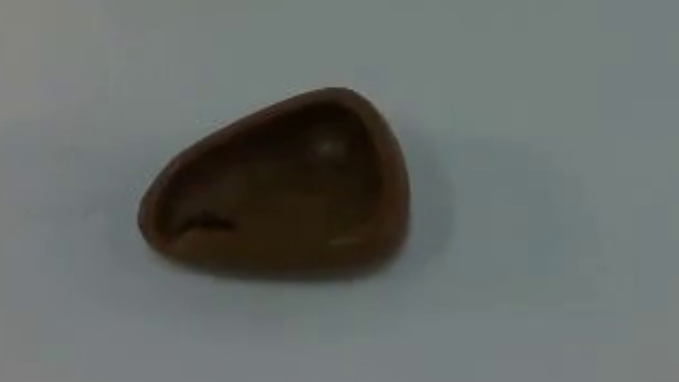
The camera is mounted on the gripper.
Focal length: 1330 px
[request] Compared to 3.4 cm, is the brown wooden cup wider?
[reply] Yep
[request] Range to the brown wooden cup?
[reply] Approx. 47.5 cm
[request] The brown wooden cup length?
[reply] Approx. 9.1 cm
